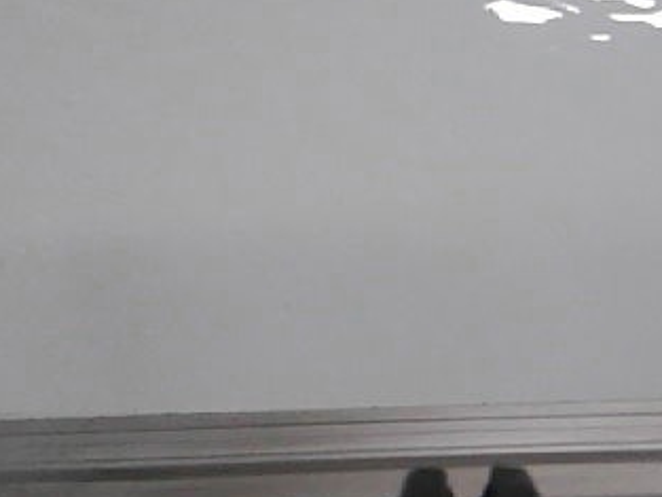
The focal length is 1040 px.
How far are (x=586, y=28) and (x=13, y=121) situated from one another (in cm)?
10.9

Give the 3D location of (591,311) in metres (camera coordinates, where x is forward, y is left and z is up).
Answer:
(0.185, -0.047, -0.012)

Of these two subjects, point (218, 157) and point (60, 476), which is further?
point (218, 157)

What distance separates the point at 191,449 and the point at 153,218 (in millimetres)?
43

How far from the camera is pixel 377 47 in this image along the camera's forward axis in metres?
0.199

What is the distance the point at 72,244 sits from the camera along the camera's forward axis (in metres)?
0.199

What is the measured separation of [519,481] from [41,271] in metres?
0.118

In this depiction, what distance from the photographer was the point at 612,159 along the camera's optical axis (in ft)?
0.623

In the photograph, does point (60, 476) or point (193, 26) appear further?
point (193, 26)

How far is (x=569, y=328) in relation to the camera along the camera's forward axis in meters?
0.185

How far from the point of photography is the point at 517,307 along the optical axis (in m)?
0.187

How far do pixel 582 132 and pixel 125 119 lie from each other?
3.37 inches

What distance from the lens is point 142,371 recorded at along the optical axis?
193 millimetres

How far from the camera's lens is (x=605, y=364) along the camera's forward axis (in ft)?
0.601

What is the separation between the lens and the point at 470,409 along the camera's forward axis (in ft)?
0.607

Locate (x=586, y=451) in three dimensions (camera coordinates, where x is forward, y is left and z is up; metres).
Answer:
(0.181, -0.045, -0.036)

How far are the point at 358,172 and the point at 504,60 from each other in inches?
1.38

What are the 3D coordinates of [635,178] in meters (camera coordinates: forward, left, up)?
(0.189, -0.056, 0.013)

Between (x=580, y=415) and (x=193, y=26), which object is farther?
(x=193, y=26)

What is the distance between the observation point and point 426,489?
104 millimetres

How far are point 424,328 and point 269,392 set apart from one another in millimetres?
30
